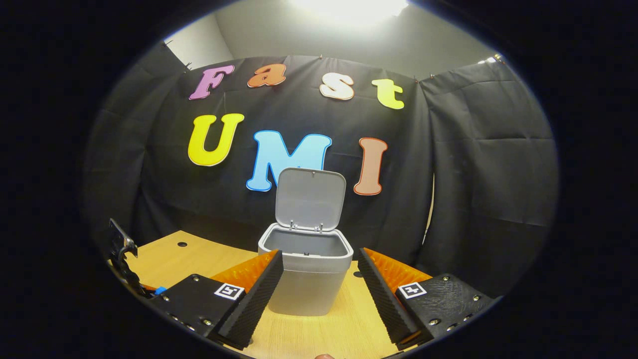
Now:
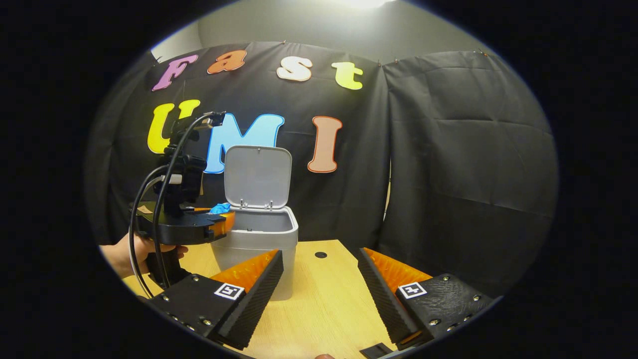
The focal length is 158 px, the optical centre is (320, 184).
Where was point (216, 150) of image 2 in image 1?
[262, 168]
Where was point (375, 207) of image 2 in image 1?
[416, 229]
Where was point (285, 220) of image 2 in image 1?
[335, 243]
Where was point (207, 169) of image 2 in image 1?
[252, 186]
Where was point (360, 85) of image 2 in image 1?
[401, 104]
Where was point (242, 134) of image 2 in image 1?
[290, 154]
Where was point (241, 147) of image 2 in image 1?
[296, 169]
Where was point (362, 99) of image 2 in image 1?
[404, 119]
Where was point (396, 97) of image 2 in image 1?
[437, 116]
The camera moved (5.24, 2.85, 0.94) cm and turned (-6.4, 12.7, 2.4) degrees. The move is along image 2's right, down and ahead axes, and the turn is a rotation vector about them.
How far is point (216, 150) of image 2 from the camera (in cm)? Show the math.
Same point in image 1: (262, 168)
Lens distortion: too large to triangulate
Depth: about 55.2 cm
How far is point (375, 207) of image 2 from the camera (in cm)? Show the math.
Same point in image 1: (416, 229)
Lens distortion: too large to triangulate
Depth: about 83.4 cm
